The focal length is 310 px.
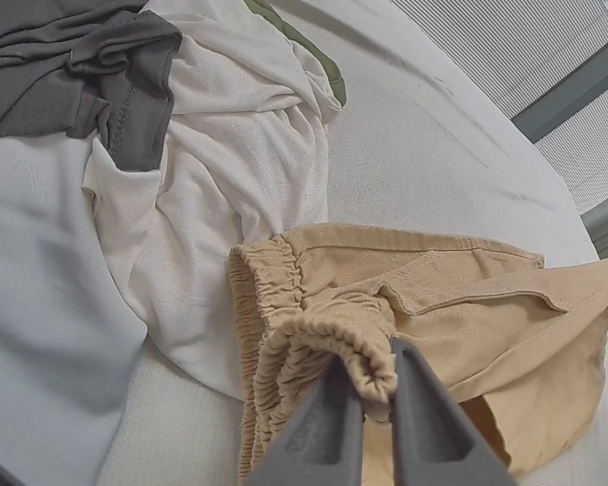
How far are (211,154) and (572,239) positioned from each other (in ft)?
3.17

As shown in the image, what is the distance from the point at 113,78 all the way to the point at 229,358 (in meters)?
0.14

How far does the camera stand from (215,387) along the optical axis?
0.14 m

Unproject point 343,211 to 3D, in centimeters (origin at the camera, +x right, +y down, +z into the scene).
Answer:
(2.9, -2.4, 23.4)

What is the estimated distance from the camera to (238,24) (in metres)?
0.17

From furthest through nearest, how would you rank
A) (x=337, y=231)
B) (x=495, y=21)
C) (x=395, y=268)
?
(x=495, y=21) → (x=395, y=268) → (x=337, y=231)

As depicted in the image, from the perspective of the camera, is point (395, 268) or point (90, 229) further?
point (395, 268)

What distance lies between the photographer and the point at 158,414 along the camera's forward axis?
0.13m

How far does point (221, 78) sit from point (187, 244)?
87mm

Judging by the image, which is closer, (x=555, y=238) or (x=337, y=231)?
(x=337, y=231)

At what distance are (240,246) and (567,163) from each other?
164.0cm

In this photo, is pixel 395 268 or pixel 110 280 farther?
pixel 395 268

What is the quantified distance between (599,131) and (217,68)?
63.67 inches

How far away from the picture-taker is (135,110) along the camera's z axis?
0.416ft

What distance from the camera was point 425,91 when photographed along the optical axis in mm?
464

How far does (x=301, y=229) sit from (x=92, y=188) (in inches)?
3.95

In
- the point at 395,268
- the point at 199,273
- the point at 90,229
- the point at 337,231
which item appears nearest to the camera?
the point at 90,229

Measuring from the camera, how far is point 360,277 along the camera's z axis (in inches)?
7.83

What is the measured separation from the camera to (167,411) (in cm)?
12.9

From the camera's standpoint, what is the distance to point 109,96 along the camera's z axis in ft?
0.41

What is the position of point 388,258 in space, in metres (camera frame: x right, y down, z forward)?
(0.061, 0.012, 0.223)

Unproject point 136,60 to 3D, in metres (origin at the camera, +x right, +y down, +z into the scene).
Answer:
(-0.087, -0.084, 0.131)

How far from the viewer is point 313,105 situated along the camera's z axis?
19.7cm
